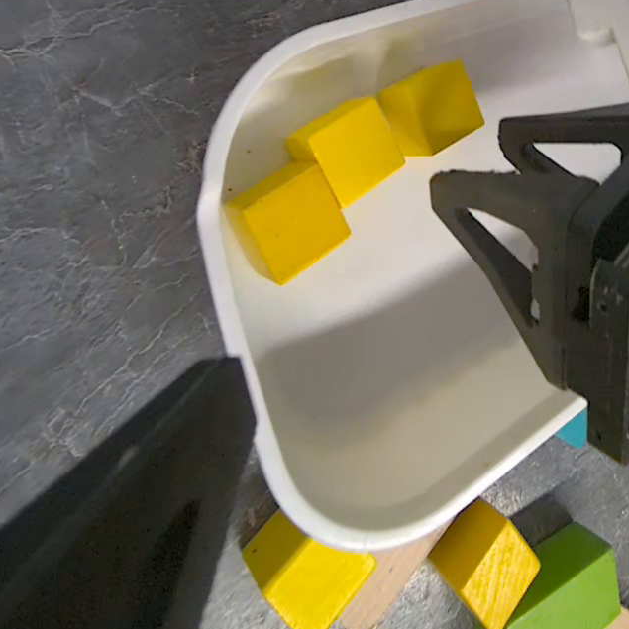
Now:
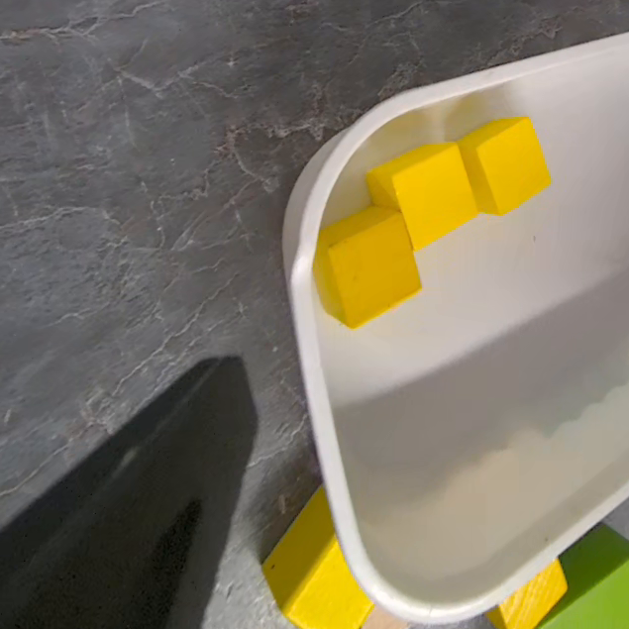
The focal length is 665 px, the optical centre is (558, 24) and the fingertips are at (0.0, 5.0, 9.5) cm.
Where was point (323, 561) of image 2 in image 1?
[302, 552]
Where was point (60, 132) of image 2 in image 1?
[17, 153]
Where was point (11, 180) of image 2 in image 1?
out of view
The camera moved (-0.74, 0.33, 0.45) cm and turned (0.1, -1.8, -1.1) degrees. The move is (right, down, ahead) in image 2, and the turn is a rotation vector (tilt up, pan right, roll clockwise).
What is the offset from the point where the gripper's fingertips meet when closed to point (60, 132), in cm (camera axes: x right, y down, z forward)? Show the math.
In image 1: (17, 153)
Lens distortion: small
Corrected for the turn = (17, 153) rotated by (-0.1, 1.8, 1.1) degrees = (48, 141)
Parallax in x = 48 - 60 = -12 px
Pixels from centre = 48 - 558 = -510 px
Depth = (focal length * move right - pixels from centre * move ahead) / parallax = (665 * (-0.74) - (-510) * 0.45) / (-12) = (-492.1 - (-229.5)) / (-12) = -262.6 / (-12) = 21.9 cm
Right of the camera ~ -16.5 cm
Down from the camera ~ 3.3 cm
Offset = (right, down, depth) - fingertips = (-16.5, 3.3, 21.9) - (0.0, 5.0, 9.5) = (-16.5, -1.7, 12.4) cm
Between the fingers? no
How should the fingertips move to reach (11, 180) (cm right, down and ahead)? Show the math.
In image 1: out of view, so can't triangulate
Depth ~ 21.0 cm
Right of the camera ~ -17.4 cm
Down from the camera ~ 4.7 cm
Offset = (right, down, depth) - fingertips = (-17.4, 4.7, 21.0) - (0.0, 5.0, 9.5) = (-17.4, -0.3, 11.5) cm
Between the fingers? no
